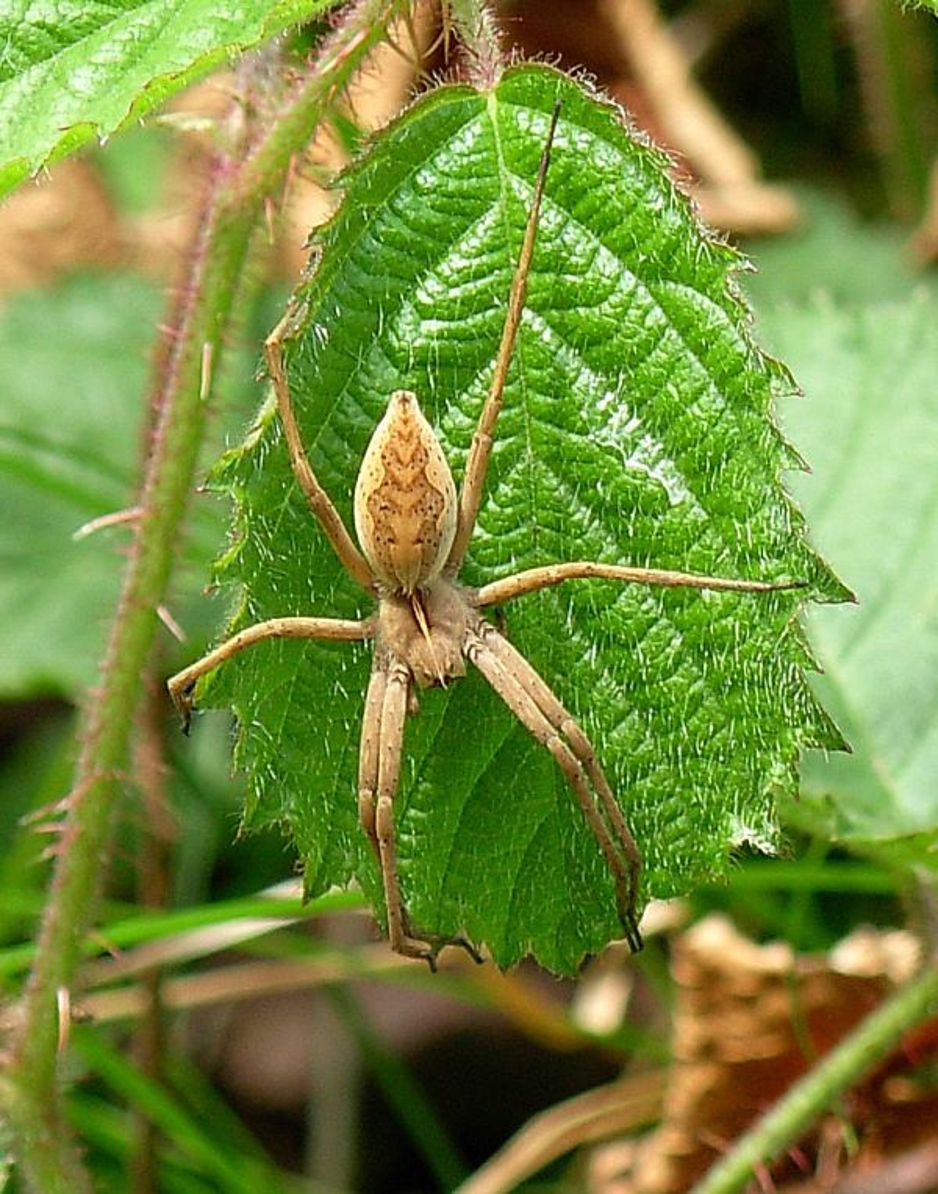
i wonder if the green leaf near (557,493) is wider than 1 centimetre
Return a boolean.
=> true
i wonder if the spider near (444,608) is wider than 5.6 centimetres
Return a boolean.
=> false
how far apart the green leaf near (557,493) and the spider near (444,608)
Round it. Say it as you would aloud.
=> one centimetre
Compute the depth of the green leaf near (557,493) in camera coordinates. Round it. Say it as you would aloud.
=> eleven centimetres
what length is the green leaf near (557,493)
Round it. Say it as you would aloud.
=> four centimetres
